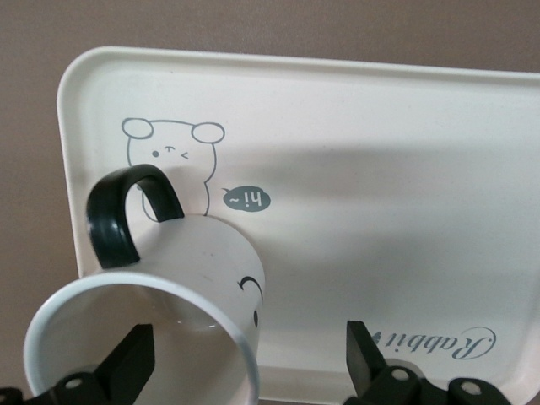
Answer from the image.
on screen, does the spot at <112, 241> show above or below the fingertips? above
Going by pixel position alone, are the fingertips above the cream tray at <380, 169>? no
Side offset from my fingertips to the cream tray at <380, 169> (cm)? 7.3 to the right
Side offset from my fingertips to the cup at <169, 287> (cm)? 2.8 to the left
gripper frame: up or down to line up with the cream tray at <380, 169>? up
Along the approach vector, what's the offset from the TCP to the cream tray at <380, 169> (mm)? 32
